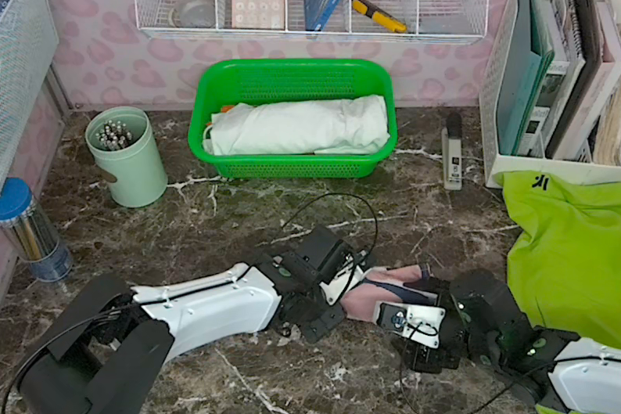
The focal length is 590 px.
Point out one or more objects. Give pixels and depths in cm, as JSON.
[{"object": "white rolled cloth", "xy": [349, 125], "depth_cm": 102.5}, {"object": "blue lid pencil jar", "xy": [16, 208], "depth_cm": 83.4}, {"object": "mint green cup", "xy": [122, 139], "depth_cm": 94.4}, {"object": "yellow utility knife", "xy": [381, 17], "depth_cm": 99.3}, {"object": "white file organizer rack", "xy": [580, 82], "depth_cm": 91.4}, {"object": "black remote control", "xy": [453, 174], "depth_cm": 107.9}]
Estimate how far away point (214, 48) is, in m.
1.168
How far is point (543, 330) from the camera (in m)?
0.699
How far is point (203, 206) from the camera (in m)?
1.080
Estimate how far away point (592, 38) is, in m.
0.888
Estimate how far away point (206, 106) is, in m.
1.121
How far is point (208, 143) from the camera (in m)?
1.066
